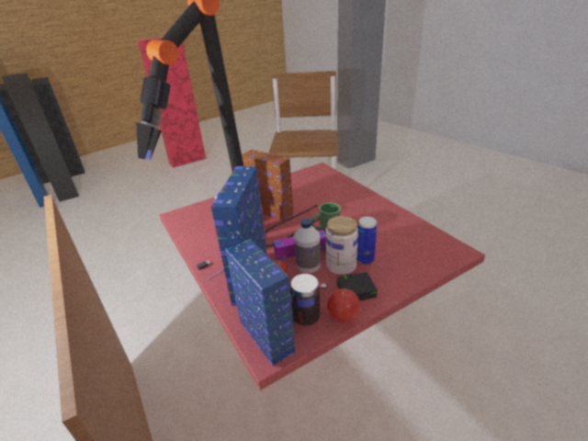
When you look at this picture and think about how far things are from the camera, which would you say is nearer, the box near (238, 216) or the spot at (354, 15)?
The box near (238, 216)
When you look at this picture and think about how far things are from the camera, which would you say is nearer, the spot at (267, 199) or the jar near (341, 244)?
The jar near (341, 244)
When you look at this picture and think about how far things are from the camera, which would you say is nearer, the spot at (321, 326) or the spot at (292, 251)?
The spot at (321, 326)
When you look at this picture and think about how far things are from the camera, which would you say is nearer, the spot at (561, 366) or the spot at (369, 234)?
The spot at (369, 234)
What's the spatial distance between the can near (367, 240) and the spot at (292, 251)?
Approximately 22.5 centimeters
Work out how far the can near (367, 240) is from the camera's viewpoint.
Approximately 101.7 centimeters
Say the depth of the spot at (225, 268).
Approximately 89.3 centimeters
